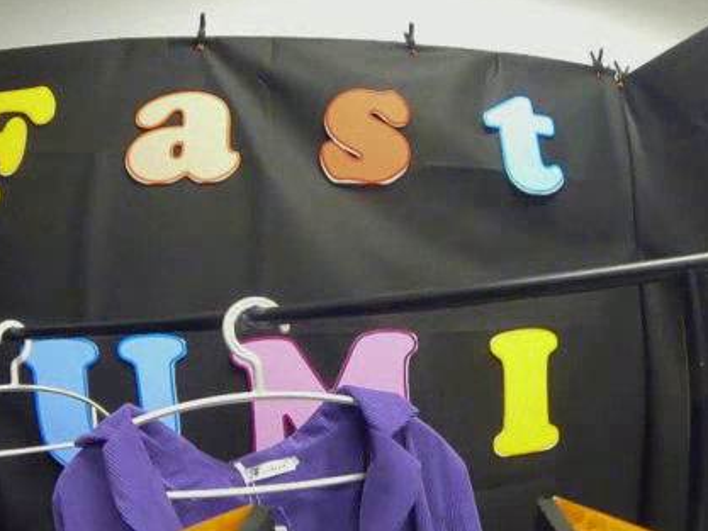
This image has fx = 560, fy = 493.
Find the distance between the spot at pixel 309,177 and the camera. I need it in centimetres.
~105.8 cm
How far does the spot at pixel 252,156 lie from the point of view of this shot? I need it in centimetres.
~104.7 cm
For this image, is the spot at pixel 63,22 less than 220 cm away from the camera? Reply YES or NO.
YES
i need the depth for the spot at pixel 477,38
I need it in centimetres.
~132.0 cm
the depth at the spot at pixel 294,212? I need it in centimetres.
~103.0 cm
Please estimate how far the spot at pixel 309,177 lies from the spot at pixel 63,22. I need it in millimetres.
~1114 mm
